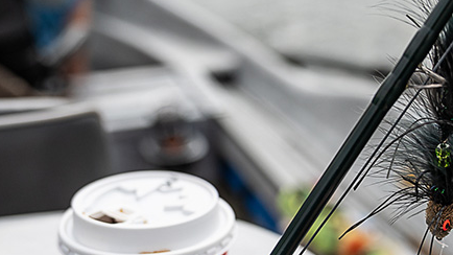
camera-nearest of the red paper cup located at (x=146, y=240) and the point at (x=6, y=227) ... red paper cup located at (x=146, y=240)
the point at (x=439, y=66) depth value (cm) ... 43
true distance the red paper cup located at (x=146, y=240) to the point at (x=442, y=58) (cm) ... 18
